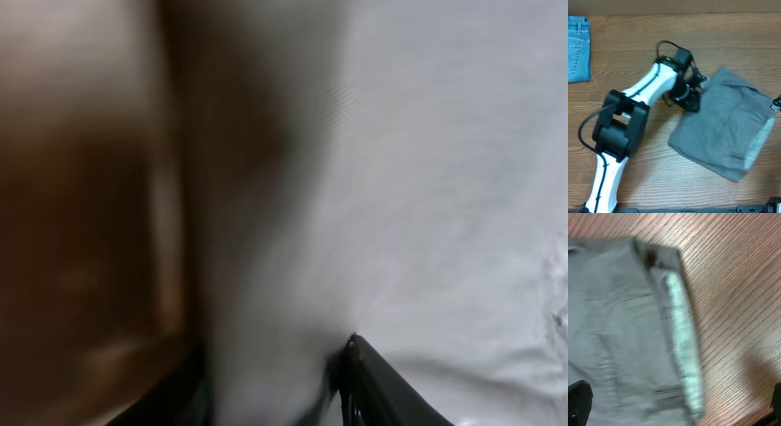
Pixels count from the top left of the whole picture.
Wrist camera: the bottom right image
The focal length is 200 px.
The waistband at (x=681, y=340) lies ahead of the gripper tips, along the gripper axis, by 19 centimeters.
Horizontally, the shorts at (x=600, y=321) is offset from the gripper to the left.
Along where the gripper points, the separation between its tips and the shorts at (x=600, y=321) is 20 centimeters.
